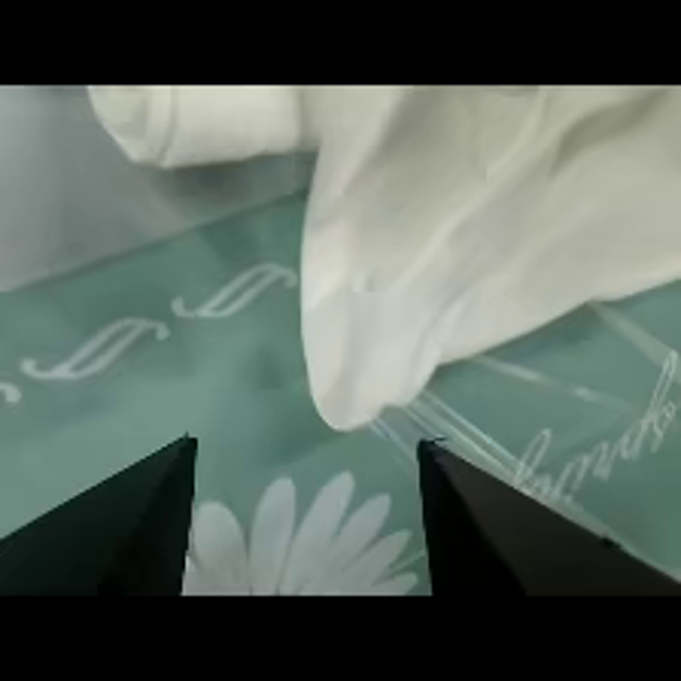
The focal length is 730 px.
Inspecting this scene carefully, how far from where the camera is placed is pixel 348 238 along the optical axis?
7.78 inches

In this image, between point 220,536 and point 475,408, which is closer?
point 220,536

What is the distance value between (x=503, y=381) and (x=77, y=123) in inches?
6.38

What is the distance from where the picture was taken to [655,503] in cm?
33.6

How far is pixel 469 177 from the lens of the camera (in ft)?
0.69

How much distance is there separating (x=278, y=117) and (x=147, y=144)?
0.107 feet

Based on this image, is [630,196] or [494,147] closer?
[494,147]

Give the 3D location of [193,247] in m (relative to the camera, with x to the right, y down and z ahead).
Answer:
(-0.030, -0.025, 0.177)

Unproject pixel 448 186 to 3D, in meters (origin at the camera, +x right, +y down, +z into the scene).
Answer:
(0.037, -0.047, 0.208)

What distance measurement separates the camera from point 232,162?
173mm

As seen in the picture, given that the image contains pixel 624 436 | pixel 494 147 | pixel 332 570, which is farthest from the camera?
pixel 624 436

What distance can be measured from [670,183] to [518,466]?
11.4cm

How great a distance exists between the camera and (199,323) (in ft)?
0.61

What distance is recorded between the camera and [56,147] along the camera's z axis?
152 mm

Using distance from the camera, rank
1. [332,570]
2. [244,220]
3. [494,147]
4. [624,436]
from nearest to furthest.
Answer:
[244,220], [494,147], [332,570], [624,436]

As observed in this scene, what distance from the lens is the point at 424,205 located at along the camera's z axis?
206 millimetres

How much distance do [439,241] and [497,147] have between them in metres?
0.03

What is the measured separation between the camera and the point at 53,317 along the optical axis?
0.545 ft

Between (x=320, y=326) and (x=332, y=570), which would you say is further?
(x=332, y=570)

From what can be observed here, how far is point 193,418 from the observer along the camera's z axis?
0.640 ft

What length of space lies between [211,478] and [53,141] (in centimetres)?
10.0

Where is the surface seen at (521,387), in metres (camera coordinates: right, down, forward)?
(0.072, 0.013, 0.258)

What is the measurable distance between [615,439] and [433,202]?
15.0 centimetres
